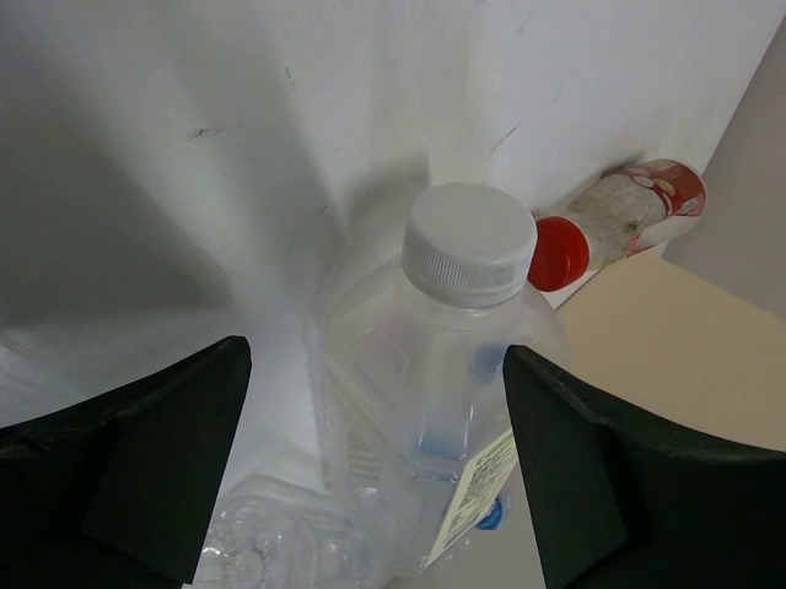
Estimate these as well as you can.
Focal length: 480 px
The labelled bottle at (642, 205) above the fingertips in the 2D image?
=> Yes
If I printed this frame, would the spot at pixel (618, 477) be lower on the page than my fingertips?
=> Yes
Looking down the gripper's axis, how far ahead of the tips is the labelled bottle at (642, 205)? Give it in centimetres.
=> Approx. 13.9cm
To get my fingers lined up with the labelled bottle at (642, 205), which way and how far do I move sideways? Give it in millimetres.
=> Right by 151mm
